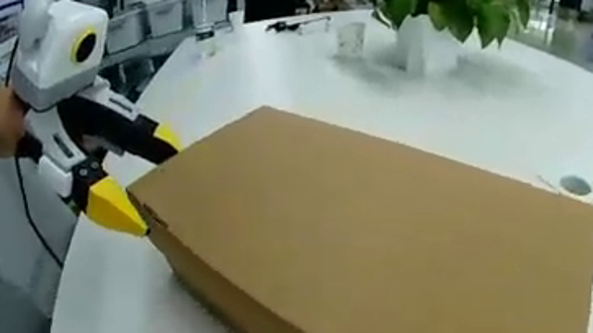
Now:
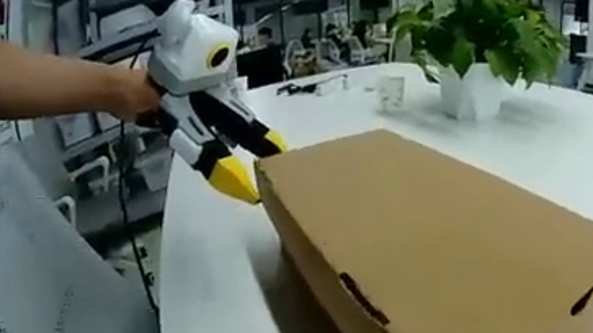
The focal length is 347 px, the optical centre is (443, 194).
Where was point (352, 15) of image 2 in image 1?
out of view
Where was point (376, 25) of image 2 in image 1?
out of view
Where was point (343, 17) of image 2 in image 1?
out of view
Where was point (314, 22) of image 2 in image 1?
out of view
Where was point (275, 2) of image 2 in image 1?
out of view
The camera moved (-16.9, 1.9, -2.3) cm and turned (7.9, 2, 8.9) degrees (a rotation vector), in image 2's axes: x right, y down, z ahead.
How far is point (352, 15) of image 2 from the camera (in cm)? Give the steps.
Match in image 1: out of view, so can't triangulate
Depth ≈ 578.5 cm
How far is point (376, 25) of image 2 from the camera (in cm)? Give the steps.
Match in image 1: out of view, so can't triangulate
Depth ≈ 569.8 cm
